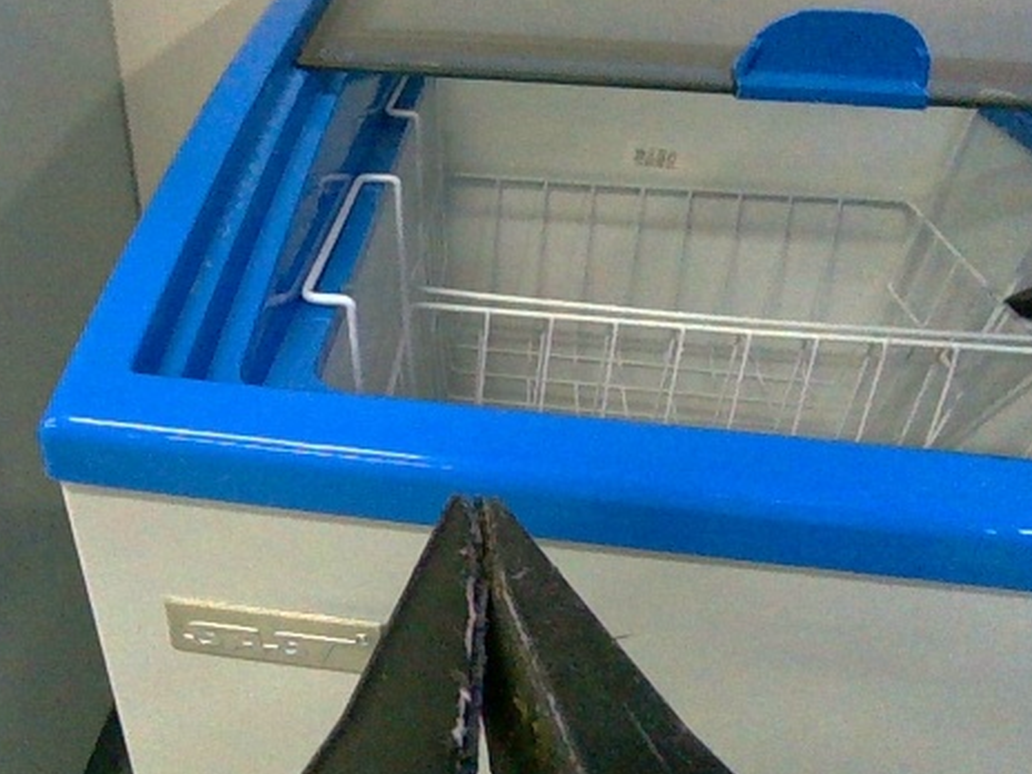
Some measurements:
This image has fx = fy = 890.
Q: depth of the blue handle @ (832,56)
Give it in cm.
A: The blue handle @ (832,56) sits about 37.6 cm away.
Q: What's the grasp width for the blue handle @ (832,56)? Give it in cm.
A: That'd be about 3.8 cm.
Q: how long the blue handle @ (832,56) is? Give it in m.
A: Probably 0.076 m.
